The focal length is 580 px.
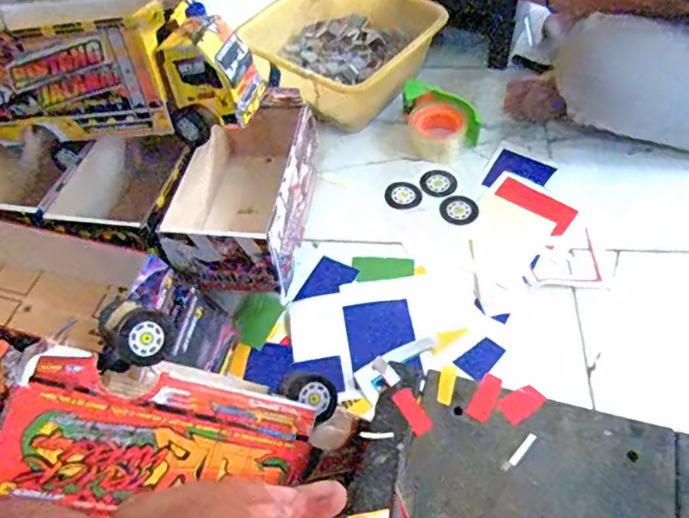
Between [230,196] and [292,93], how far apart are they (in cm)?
16.8

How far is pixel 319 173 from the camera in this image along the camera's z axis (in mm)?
922

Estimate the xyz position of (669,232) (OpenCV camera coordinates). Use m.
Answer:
(0.458, -0.038, 0.816)

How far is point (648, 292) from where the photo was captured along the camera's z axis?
2.531 feet

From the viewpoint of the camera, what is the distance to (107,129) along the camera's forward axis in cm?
71.0

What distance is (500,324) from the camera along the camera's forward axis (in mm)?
754

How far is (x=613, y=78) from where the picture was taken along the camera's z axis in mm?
809

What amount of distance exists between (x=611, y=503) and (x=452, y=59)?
80.5 cm

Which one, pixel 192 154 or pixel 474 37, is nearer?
pixel 192 154

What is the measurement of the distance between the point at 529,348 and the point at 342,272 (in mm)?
270

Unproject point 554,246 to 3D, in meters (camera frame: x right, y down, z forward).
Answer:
(0.295, -0.018, 0.816)

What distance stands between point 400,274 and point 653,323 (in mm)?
331

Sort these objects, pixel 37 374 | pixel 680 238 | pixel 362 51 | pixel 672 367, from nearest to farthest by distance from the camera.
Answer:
pixel 37 374
pixel 672 367
pixel 680 238
pixel 362 51

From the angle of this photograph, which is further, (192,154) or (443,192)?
(443,192)

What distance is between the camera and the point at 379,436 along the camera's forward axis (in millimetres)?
485

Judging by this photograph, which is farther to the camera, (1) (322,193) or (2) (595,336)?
(1) (322,193)

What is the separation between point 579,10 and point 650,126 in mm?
191

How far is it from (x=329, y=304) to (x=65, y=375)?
15.12 inches

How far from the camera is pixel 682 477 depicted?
45.0cm

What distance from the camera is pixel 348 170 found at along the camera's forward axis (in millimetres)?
929

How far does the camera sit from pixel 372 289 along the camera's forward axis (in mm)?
797

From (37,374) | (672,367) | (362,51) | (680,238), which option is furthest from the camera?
(362,51)

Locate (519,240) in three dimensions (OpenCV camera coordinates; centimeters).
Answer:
(24.9, -2.6, 82.4)
